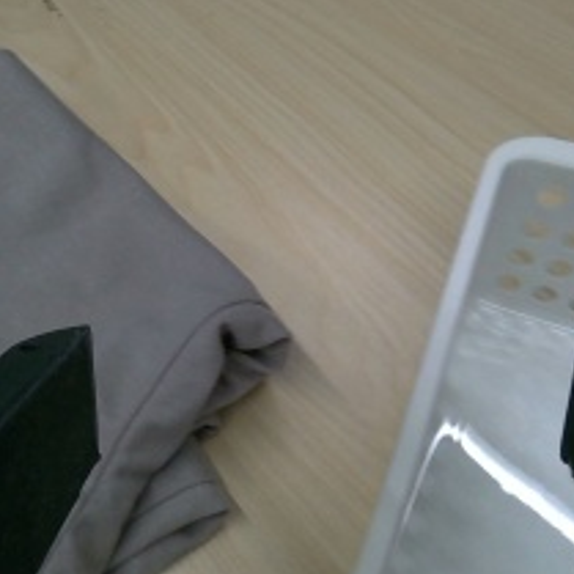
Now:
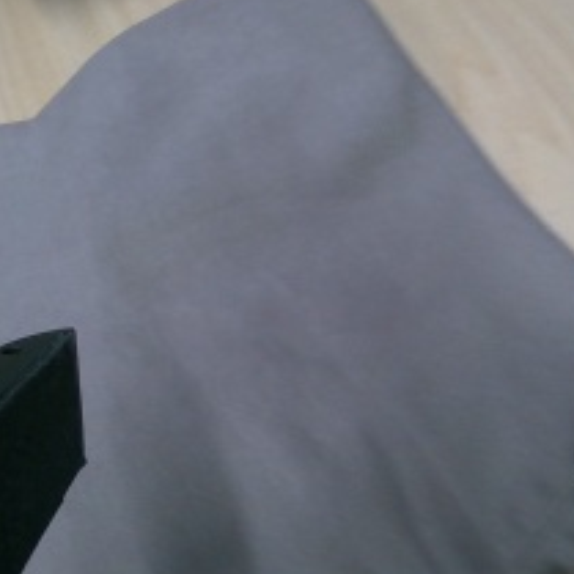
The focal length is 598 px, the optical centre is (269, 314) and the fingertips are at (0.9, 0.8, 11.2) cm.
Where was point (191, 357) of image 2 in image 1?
out of view
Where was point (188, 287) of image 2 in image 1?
out of view
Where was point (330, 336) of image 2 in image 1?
[26, 324]
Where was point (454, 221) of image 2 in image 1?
[123, 233]
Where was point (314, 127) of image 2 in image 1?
[16, 188]
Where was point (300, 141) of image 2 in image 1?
[6, 199]
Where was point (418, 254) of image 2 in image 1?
[96, 259]
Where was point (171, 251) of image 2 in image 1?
out of view
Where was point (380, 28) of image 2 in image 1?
[63, 112]
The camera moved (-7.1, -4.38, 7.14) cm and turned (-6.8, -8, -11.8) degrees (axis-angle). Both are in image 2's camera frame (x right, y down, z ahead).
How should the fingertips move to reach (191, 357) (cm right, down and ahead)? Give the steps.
In image 1: out of view, so can't triangulate
Estimated depth ≈ 14.7 cm
Right of the camera = (x − centre x) × depth ÷ focal length = (191 − 269) × 14.7 ÷ 598 = -1.9 cm
Down from the camera = (y − centre y) × depth ÷ focal length = (357 − 314) × 14.7 ÷ 598 = 1.1 cm
Offset = (right, down, depth) − fingertips = (-1.9, 1.1, 14.7) − (0.9, 0.8, 11.2) = (-2.8, 0.3, 3.5) cm
Between the fingers? no
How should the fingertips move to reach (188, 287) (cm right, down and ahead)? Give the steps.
In image 1: out of view, so can't triangulate
Estimated depth ≈ 15.7 cm
Right of the camera = (x − centre x) × depth ÷ focal length = (188 − 269) × 15.7 ÷ 598 = -2.1 cm
Down from the camera = (y − centre y) × depth ÷ focal length = (287 − 314) × 15.7 ÷ 598 = -0.7 cm
Offset = (right, down, depth) − fingertips = (-2.1, -0.7, 15.7) − (0.9, 0.8, 11.2) = (-3.0, -1.5, 4.5) cm
Between the fingers? no
